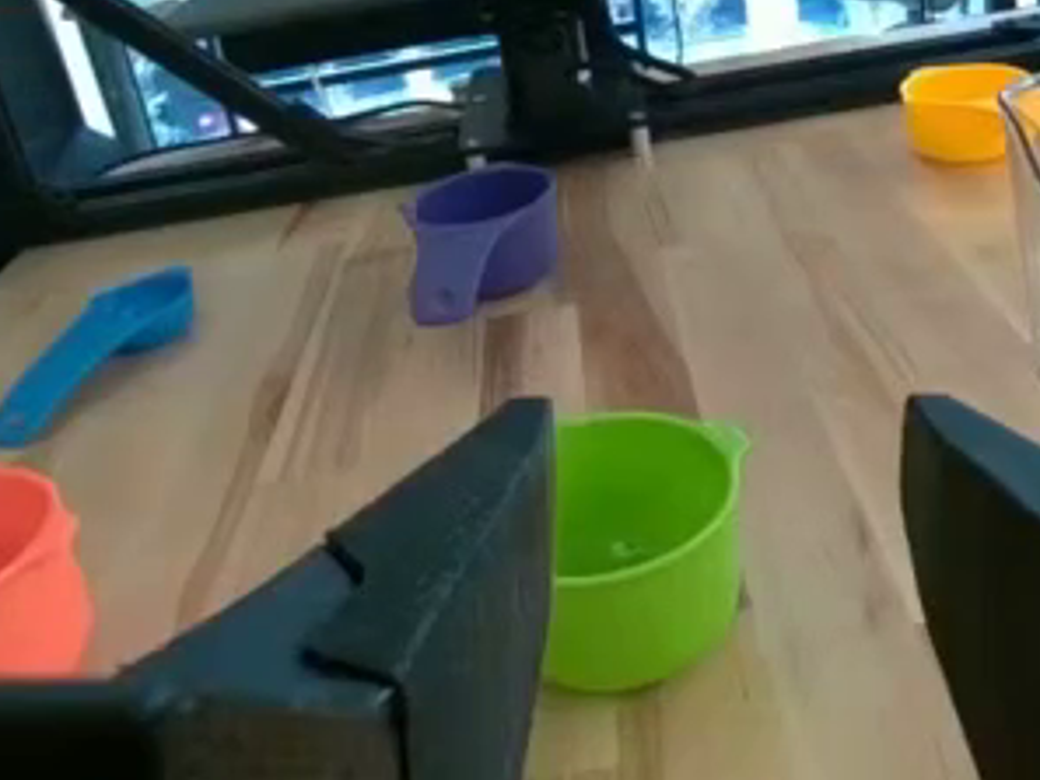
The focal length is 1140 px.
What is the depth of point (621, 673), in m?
0.31
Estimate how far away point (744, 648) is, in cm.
32.5
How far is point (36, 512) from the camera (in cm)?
34.9
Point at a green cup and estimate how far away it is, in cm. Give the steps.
Location: (649, 466)
Edges: (638, 687), (654, 414)
Span in the image = sqrt((654 - 638)^2 + (687 - 414)^2) = 273 px
Actual span ≈ 8.0 cm
Depth = focal length * actual span / span in the image = 1140 * 8.0 / 273 = 33.4 cm
